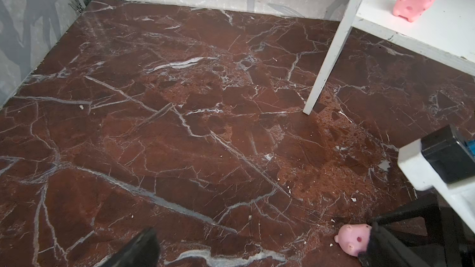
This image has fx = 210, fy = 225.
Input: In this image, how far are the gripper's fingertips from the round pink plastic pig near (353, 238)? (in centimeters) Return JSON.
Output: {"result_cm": 18.9}
